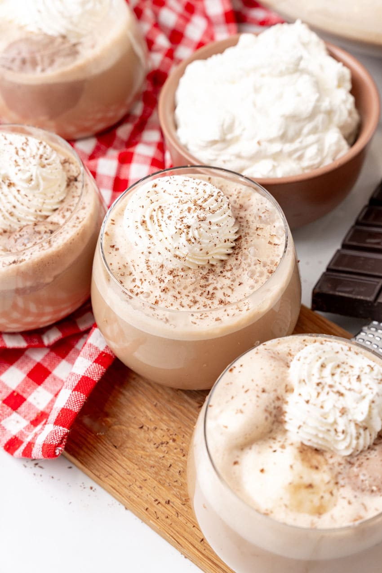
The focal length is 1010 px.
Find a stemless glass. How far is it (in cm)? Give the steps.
Position in the image: (193, 330)
Endpoints: (107, 343), (296, 264)
Apparent size = √((296 - 107)² + (343 - 264)²) = 205 px
Actual size ≈ 8.8 cm
Distance from the camera = focal length · actual size / apparent size = 1010 · 8.8 / 205 = 43.4 cm
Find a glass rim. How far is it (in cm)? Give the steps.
Position in the image: (189, 170)
Endpoints: (102, 252), (286, 222)
Apparent size = √((286 - 102)² + (252 - 222)²) = 186 px
Actual size ≈ 8.3 cm
Distance from the camera = focal length · actual size / apparent size = 1010 · 8.3 / 186 = 45.1 cm
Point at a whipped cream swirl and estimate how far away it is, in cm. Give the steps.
Position in the image: (181, 222)
Endpoints: (125, 210), (236, 233)
Apparent size = √((236 - 125)² + (233 - 210)²) = 113 px
Actual size ≈ 4.9 cm
Distance from the camera = focal length · actual size / apparent size = 1010 · 4.9 / 113 = 43.8 cm
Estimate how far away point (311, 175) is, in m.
0.503
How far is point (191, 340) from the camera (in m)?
0.422
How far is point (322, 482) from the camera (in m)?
0.367
